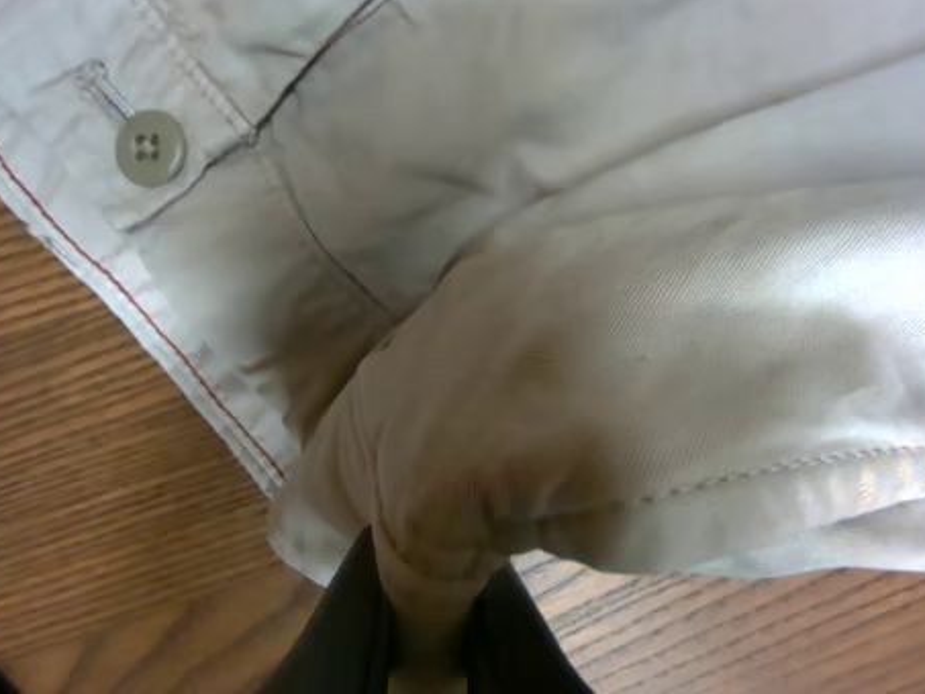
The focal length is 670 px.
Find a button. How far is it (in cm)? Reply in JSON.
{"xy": [150, 139], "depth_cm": 16.4}
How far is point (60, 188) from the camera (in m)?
0.166
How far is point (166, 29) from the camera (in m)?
0.158
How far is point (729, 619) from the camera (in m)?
0.208
